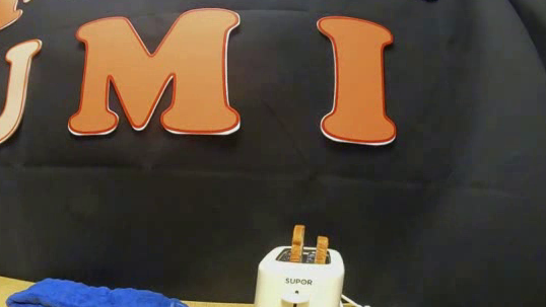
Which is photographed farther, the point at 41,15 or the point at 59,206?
the point at 41,15

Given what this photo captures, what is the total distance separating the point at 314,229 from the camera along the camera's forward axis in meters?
0.591

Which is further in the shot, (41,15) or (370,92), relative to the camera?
(41,15)

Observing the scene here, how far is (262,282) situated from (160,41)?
0.563 metres

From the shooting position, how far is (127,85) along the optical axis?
2.008 ft

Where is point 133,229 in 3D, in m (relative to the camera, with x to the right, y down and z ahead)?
(-0.277, 0.171, 0.590)

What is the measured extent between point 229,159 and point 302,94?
0.194 m

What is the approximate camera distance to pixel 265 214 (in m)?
0.596

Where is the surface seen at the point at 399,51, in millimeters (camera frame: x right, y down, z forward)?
(267, -241, 598)

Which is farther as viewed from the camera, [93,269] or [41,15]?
[41,15]

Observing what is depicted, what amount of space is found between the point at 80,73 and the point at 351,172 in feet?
2.019

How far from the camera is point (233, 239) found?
1.957 ft

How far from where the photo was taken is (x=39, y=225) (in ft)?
1.884

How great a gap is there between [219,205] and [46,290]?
403mm

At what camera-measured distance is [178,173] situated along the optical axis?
0.598 meters

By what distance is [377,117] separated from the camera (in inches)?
22.88

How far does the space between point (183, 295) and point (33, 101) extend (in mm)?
621

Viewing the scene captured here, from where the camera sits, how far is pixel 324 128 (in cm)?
58.7

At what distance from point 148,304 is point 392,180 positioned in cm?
52.0

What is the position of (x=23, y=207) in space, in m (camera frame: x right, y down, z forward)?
(-0.565, 0.120, 0.575)

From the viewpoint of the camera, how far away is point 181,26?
62.7cm
